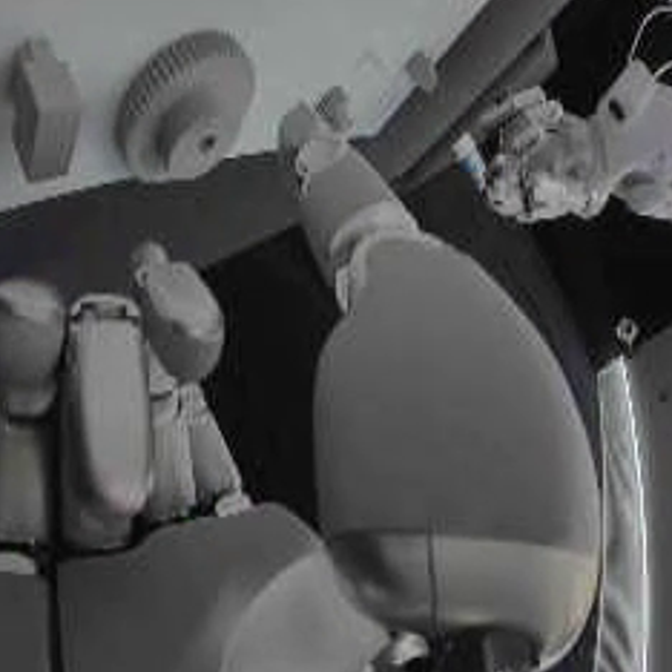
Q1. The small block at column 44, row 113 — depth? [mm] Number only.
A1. 61

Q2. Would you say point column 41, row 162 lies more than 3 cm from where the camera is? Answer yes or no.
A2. Yes

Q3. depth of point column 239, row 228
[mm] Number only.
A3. 341

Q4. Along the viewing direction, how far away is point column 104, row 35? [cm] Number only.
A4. 8.3

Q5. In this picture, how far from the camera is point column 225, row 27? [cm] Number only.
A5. 11.7

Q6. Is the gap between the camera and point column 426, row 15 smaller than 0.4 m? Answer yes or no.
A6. Yes

